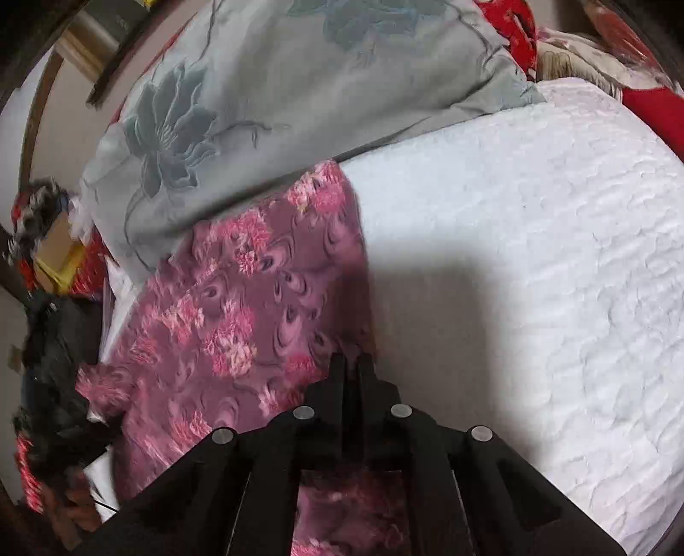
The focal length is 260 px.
| white bedspread (x, y) | (534, 265) |
| garment in view | yes |
